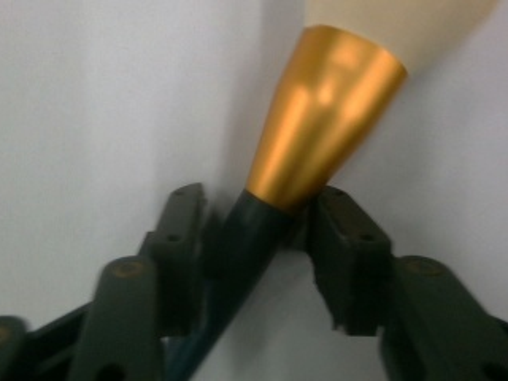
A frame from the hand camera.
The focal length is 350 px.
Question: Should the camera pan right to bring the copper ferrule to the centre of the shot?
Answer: yes

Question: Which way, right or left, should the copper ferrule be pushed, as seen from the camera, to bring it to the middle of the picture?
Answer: left

